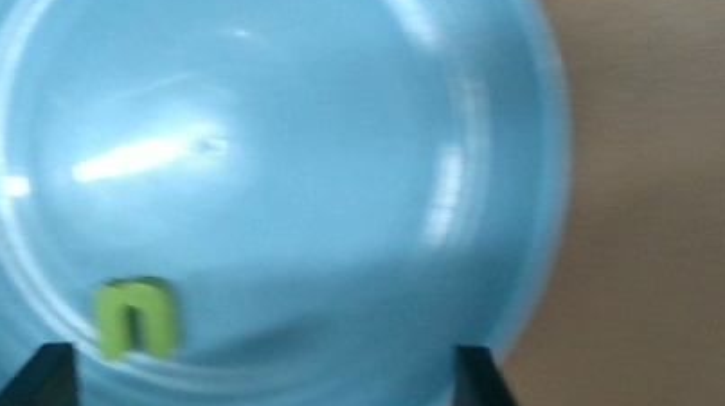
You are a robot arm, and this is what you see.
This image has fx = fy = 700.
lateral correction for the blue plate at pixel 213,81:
Left
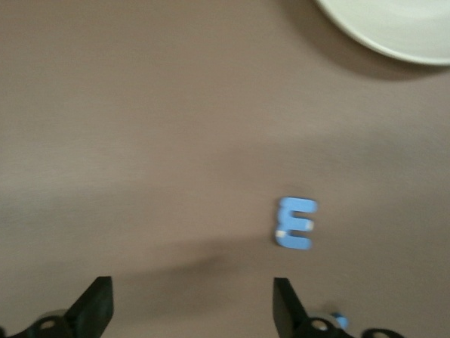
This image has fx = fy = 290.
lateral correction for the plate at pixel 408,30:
Right
